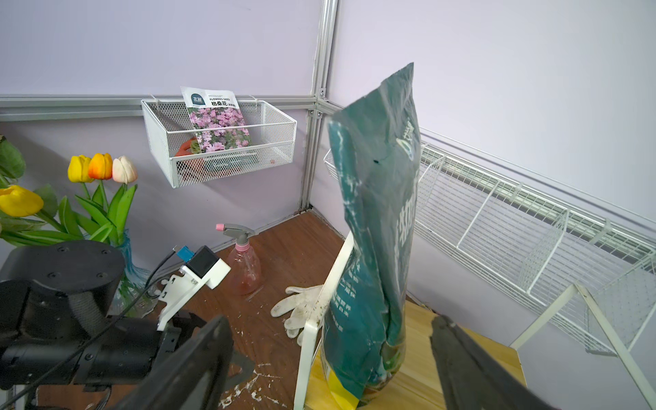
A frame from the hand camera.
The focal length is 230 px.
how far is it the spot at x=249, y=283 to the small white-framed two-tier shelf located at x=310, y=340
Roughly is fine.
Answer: The spot at x=249, y=283 and the small white-framed two-tier shelf located at x=310, y=340 sit about 43 centimetres from each other.
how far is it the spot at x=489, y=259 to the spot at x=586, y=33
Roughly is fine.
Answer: The spot at x=489, y=259 and the spot at x=586, y=33 sit about 39 centimetres from each other.
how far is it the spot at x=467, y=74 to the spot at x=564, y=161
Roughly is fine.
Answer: The spot at x=467, y=74 and the spot at x=564, y=161 sit about 22 centimetres from each other.
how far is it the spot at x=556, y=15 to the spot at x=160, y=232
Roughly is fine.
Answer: The spot at x=556, y=15 and the spot at x=160, y=232 sit about 87 centimetres from each other.
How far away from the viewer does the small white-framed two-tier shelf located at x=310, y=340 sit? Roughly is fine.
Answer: In this image, the depth of the small white-framed two-tier shelf located at x=310, y=340 is roughly 19 centimetres.
